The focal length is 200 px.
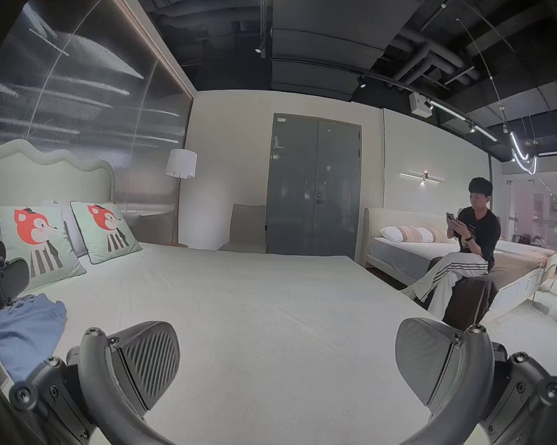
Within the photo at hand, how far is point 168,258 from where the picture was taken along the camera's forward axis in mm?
1035

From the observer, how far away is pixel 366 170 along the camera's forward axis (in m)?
2.941

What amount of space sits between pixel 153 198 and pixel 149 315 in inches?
83.99

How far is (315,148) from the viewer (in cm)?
288.9

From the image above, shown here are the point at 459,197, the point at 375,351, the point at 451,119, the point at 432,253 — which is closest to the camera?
the point at 375,351

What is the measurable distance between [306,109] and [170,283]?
3100 mm

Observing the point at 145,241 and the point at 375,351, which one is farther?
the point at 145,241

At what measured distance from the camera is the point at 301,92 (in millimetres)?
2792

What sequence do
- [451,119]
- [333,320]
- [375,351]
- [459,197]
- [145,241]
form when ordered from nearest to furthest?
1. [375,351]
2. [333,320]
3. [145,241]
4. [451,119]
5. [459,197]

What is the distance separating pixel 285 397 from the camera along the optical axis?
252 mm

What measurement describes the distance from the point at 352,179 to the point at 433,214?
1.704 m

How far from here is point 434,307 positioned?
101.5cm

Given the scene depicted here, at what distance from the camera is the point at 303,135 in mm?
2867

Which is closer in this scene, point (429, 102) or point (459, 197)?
point (429, 102)

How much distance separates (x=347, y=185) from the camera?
116.22 inches

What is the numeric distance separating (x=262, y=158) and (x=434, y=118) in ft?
12.246

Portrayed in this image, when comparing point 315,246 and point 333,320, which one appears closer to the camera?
point 333,320

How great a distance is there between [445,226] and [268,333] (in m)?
3.785

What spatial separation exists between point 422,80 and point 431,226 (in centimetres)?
299.6

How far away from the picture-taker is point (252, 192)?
2882 millimetres

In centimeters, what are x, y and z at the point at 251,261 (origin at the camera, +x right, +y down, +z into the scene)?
(-16.0, 22.7, 113.7)

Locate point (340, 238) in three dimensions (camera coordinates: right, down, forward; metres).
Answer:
(0.971, 0.247, 3.013)

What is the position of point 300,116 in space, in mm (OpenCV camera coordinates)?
(327, -1686, 2841)
